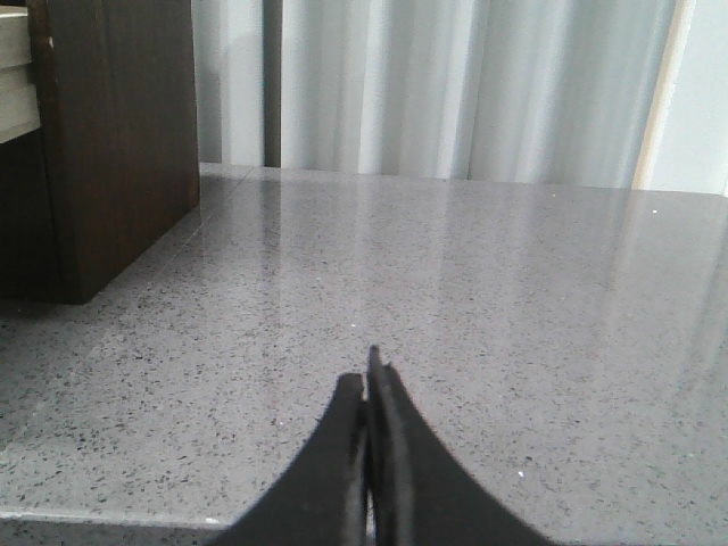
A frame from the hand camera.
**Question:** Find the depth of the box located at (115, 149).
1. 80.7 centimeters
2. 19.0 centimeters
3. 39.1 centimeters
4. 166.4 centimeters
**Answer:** 3

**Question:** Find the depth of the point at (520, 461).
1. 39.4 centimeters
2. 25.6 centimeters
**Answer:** 2

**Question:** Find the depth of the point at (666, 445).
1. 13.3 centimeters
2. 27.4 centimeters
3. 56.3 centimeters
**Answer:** 2

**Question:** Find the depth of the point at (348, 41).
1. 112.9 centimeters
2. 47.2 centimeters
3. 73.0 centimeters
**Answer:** 3

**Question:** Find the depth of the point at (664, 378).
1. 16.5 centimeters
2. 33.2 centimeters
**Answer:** 2

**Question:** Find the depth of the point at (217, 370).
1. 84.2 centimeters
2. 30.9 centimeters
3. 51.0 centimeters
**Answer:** 2

